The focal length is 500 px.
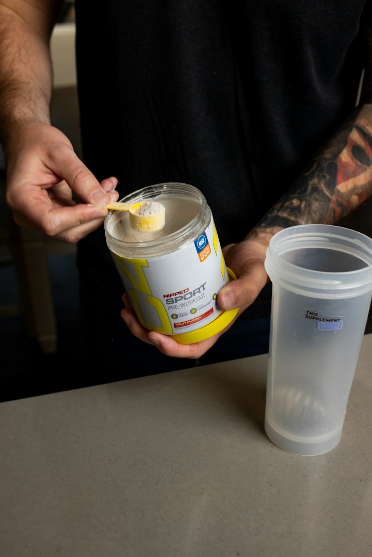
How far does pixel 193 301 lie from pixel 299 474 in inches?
8.7

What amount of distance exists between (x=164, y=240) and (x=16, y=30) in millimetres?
591

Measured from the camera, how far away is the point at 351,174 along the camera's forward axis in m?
0.80

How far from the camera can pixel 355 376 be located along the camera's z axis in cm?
66

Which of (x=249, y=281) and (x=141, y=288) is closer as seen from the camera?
(x=141, y=288)

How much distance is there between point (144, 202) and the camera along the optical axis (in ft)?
1.84

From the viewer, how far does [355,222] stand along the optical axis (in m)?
2.35

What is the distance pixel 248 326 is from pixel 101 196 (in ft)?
1.44

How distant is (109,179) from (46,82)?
369mm

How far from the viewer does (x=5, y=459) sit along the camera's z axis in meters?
0.57

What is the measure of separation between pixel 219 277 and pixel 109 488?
255 millimetres

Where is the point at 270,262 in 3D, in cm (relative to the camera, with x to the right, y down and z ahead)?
(9, -2, 50)

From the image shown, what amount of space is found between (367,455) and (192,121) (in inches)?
21.7

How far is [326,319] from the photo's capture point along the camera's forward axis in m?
0.49

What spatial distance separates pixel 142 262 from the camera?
1.55 ft

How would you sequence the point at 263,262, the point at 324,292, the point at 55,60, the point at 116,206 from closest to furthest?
the point at 324,292 → the point at 116,206 → the point at 263,262 → the point at 55,60

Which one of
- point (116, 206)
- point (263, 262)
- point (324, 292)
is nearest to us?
point (324, 292)

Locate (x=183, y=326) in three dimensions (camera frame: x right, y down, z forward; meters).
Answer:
(0.00, 0.05, 0.54)

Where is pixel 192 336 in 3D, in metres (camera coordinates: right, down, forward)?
(0.01, 0.06, 0.55)

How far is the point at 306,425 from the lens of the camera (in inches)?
21.6

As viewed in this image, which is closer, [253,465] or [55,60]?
[253,465]

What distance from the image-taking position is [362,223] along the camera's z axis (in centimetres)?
237

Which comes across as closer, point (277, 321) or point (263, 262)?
point (277, 321)
